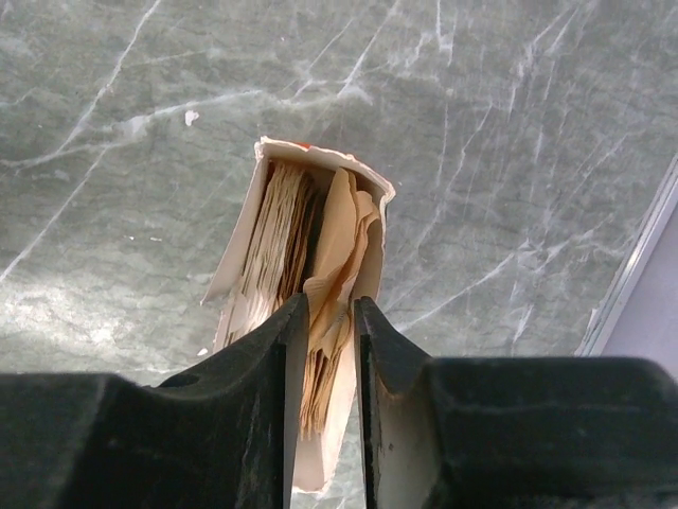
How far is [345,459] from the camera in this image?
325 millimetres

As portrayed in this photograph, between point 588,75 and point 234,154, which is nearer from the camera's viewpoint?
point 234,154

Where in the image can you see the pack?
(246,255)

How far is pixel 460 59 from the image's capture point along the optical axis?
281 millimetres

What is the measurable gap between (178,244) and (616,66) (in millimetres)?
335

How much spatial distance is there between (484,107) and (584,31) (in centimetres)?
9.0

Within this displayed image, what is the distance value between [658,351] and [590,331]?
2.29 inches

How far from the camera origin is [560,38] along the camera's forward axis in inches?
11.39

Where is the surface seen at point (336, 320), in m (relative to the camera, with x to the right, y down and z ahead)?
(-0.004, 0.028, 0.167)

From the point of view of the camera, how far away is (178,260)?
277mm

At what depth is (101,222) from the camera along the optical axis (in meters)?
0.27

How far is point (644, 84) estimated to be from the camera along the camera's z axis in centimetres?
30.6

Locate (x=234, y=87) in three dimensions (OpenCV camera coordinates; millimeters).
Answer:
(-71, -104, 262)

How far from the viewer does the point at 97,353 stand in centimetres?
28.0

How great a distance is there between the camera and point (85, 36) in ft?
0.80

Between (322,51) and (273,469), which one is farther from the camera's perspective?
(322,51)

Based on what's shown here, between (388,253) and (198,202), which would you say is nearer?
(198,202)

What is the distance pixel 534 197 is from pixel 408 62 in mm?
135
